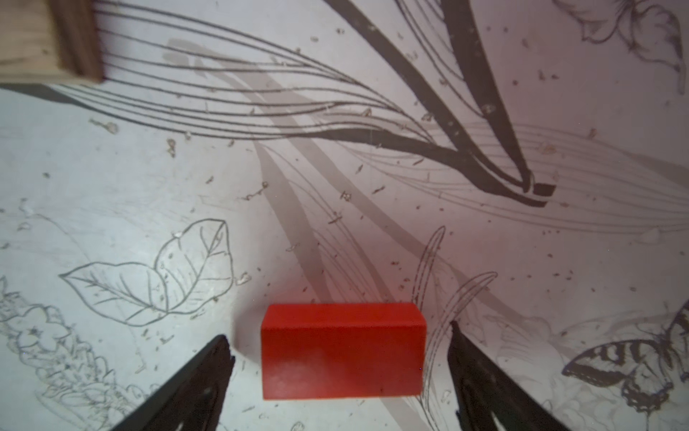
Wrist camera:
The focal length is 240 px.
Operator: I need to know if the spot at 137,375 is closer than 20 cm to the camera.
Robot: yes
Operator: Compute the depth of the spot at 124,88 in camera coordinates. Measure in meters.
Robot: Estimated at 0.084 m.
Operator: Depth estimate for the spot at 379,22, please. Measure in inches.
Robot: 3.3 in or so.
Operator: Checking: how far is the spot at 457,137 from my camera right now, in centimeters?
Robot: About 9.3 cm.
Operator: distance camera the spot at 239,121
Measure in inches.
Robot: The camera is 3.4 in from the spot at 239,121.
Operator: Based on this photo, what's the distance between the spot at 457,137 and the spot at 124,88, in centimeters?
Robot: Close to 12.1 cm.
